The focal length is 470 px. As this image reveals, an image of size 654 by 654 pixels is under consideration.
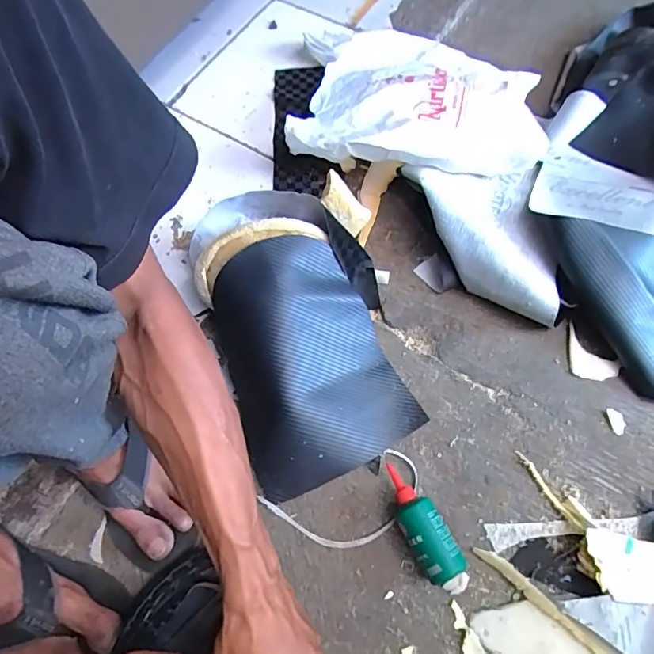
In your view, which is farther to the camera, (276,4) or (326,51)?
(276,4)

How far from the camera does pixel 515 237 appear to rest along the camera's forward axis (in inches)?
23.63

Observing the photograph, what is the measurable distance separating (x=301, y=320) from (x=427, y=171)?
0.840ft

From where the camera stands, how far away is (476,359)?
1.888ft

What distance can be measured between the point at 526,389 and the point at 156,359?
415 millimetres

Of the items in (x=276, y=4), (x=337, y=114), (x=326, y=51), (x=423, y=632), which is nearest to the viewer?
(x=423, y=632)

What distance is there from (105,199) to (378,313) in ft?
1.285

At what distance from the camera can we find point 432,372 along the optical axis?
0.573m

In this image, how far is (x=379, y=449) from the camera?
0.535 m

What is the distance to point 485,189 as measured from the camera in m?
0.621

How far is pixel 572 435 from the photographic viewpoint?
0.532 meters

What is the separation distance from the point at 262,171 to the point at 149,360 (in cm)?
42.7

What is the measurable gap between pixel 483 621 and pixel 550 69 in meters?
0.837

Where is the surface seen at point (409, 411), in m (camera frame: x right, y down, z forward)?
(0.097, 0.099, 0.554)

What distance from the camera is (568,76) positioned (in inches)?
30.76

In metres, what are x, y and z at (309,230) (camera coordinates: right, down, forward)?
(-0.020, -0.113, 0.553)

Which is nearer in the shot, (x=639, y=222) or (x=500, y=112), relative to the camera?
(x=639, y=222)

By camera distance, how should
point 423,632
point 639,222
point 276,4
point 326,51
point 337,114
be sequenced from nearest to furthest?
point 423,632 < point 639,222 < point 337,114 < point 326,51 < point 276,4

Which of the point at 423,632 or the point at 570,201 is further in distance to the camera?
the point at 570,201

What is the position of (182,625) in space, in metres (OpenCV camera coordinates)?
(-0.140, 0.289, 0.458)

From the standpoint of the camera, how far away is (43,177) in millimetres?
230

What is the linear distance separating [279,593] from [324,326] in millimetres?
275

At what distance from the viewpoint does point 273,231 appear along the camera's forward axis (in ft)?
1.763
